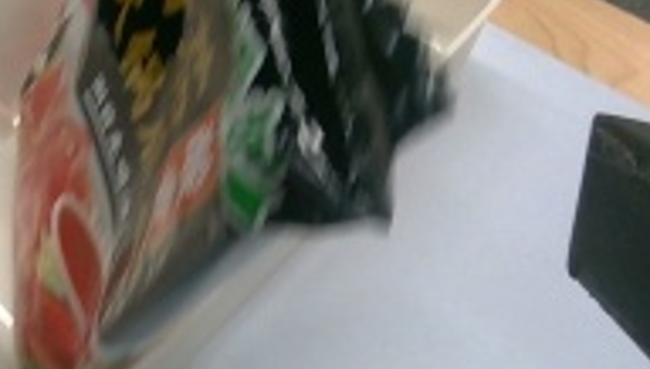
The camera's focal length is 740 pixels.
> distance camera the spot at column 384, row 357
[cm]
25.8
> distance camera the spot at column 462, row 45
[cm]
26.2
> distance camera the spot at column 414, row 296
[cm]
26.9
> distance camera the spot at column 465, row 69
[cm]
31.8
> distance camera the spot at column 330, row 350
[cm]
25.8
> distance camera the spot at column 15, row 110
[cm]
28.4
